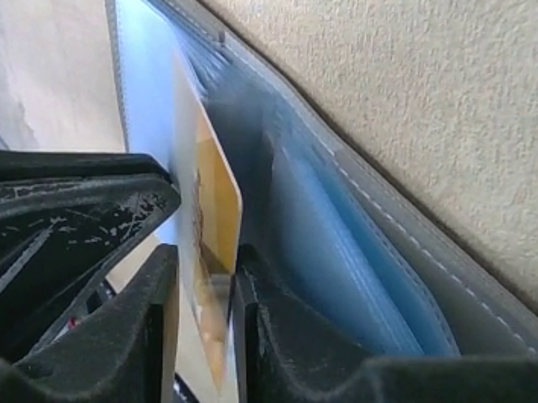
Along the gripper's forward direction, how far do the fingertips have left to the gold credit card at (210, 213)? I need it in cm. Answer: 0.8 cm
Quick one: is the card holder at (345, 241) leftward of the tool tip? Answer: no
